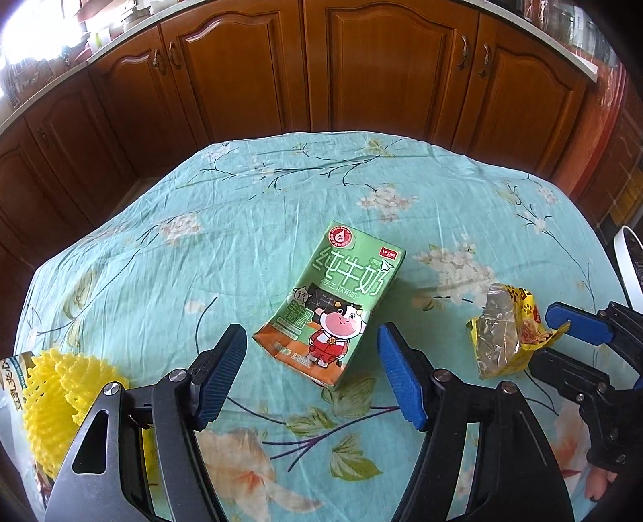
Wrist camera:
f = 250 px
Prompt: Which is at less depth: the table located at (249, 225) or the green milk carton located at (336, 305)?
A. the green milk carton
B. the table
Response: A. the green milk carton

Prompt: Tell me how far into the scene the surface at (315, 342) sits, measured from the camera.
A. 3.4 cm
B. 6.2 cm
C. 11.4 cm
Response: C. 11.4 cm

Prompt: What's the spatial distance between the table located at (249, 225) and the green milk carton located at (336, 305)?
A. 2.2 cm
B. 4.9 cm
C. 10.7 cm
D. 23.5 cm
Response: C. 10.7 cm

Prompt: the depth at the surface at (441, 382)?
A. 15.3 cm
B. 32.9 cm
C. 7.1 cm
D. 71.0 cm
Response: C. 7.1 cm

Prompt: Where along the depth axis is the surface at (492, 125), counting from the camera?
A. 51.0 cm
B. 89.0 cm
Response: A. 51.0 cm

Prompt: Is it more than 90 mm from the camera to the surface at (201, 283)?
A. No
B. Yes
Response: B. Yes

